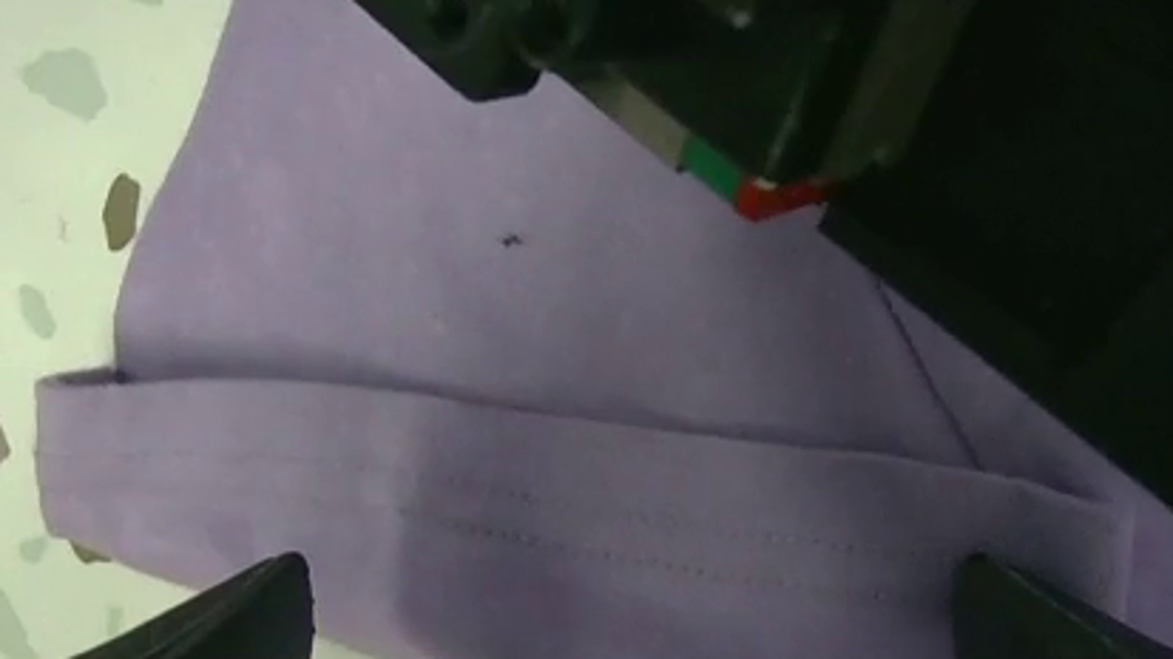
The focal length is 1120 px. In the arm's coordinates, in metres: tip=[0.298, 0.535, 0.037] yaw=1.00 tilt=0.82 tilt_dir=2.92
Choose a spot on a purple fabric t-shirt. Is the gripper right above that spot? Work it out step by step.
Purple fabric t-shirt: at (614, 461)
Where the gripper would land: (668, 554)
Offset right in the picture ≈ -0.009 m
Offset up in the picture ≈ 0.013 m
Picture right, in the arm's axes = (cos(yaw), sin(yaw)) = (cos(1.00), sin(1.00)) = (0.540, 0.841)
Picture up, in the arm's axes = (-sin(yaw), cos(yaw)) = (-0.841, 0.540)
Move = offset right × picture right + offset up × picture up = -0.009 × (0.540, 0.841) + 0.013 × (-0.841, 0.540) = (-0.016, -0.001) m
New position = tip + move = (0.298, 0.535) + (-0.016, -0.001) = (0.282, 0.534) m
Length of the move = √((-0.016)² + (-0.001)²) = 0.016 m
Lined up (within 0.02 m)? 0.016 < 0.02, so yes
